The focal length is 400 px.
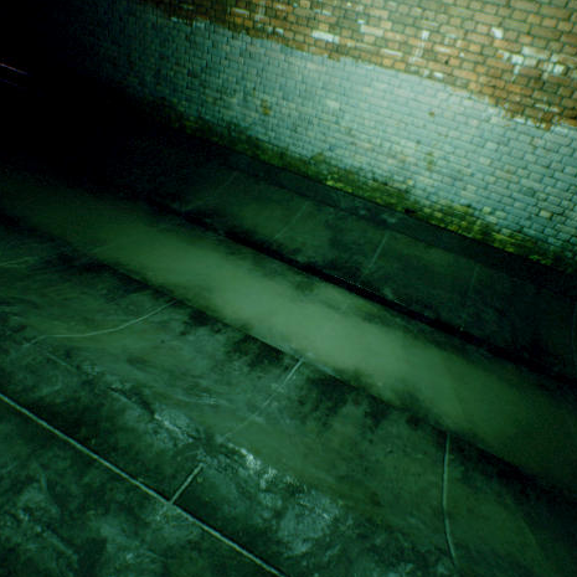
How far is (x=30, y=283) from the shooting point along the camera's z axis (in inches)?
127

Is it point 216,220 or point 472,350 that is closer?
point 472,350

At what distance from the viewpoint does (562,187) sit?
15.2 feet

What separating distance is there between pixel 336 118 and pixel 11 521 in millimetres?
5329

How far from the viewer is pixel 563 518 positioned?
8.26 feet

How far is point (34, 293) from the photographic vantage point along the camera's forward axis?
3.08 meters

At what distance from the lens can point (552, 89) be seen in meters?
4.29

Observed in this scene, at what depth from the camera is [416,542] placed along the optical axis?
73.2 inches

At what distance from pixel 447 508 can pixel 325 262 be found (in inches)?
123

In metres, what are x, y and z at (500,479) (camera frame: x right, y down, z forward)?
(1.46, 1.31, 2.68)

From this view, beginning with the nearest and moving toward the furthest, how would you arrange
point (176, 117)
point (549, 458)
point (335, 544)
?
point (335, 544), point (549, 458), point (176, 117)

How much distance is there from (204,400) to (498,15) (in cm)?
492

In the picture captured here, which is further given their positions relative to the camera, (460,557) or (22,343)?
(22,343)

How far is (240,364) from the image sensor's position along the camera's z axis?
121 inches

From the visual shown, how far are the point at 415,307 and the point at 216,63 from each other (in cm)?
454

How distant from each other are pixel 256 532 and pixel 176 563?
1.10 ft

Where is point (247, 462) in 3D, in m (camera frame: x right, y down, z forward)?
(-0.20, 0.87, 2.00)

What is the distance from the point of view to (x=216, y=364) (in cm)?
298

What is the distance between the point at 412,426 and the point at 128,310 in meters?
2.41

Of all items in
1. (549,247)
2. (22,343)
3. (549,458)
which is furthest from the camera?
(549,247)

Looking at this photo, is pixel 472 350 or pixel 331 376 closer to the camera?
pixel 331 376

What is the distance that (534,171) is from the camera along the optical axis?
4682 mm

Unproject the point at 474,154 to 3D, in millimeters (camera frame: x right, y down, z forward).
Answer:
(2349, -1687, 4884)
